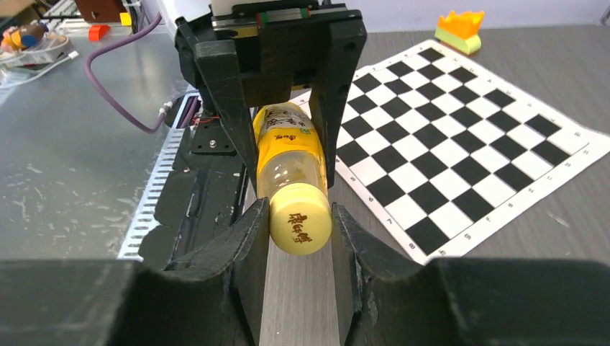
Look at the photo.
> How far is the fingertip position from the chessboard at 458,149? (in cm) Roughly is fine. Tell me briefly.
Roughly 35 cm.
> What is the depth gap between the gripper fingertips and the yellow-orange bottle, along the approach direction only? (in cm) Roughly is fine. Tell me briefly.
Roughly 3 cm ahead of the tips.
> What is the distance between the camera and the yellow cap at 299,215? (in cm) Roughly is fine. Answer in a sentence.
It's 14 cm away.
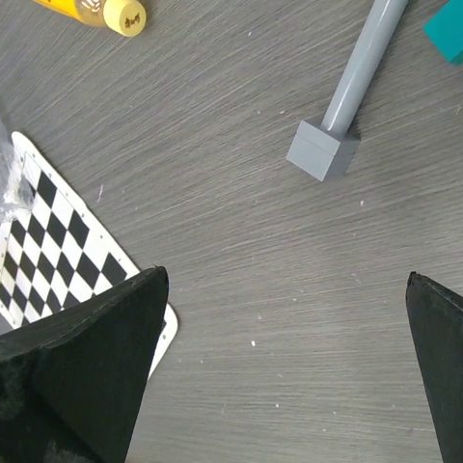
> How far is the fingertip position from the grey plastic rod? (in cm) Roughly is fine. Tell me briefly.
Roughly 16 cm.
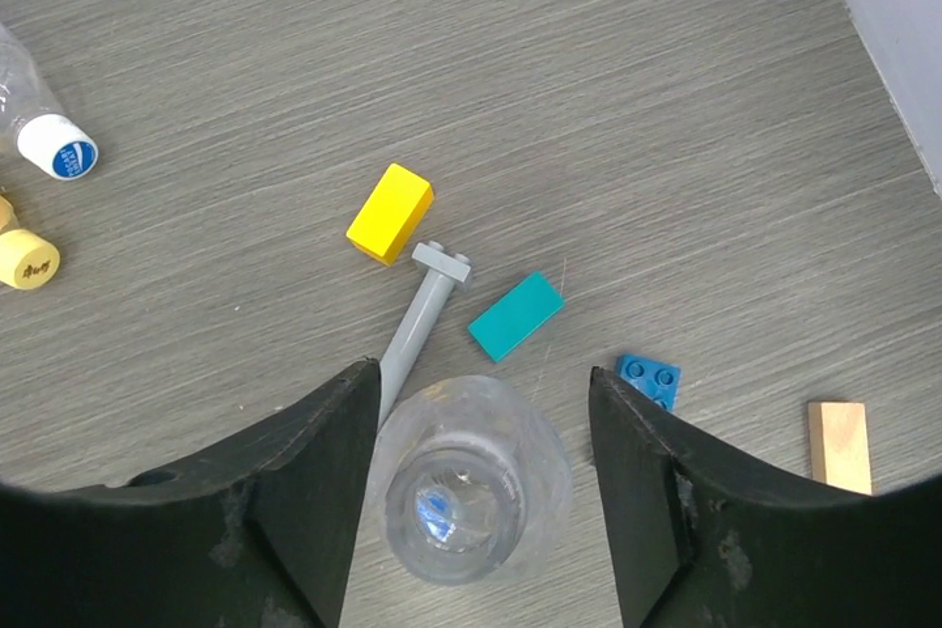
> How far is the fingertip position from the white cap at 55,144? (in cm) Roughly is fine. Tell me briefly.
Roughly 31 cm.
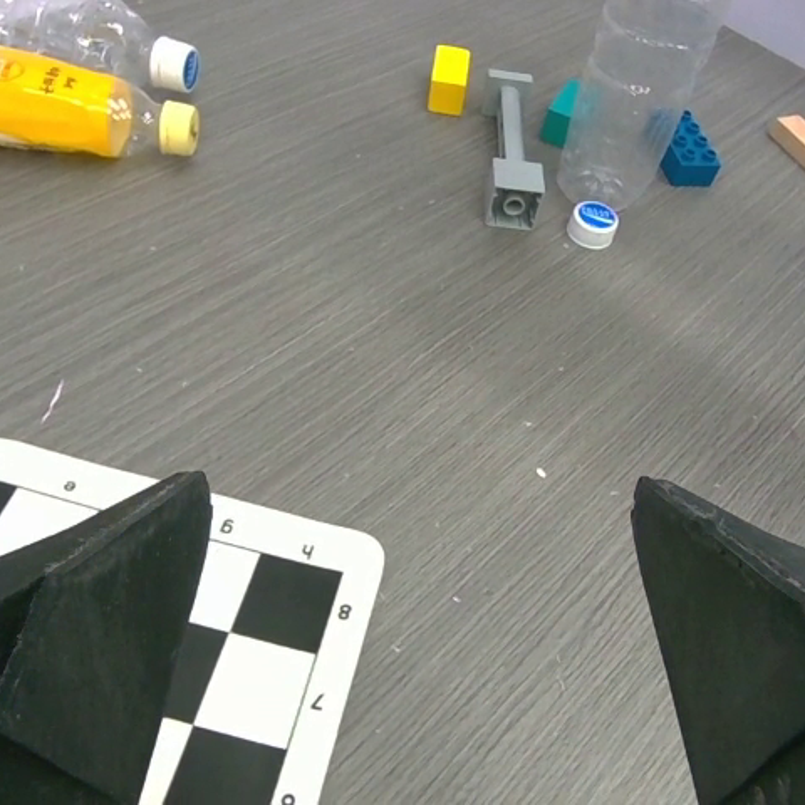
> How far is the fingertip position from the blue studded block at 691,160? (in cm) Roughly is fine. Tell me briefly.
Roughly 45 cm.
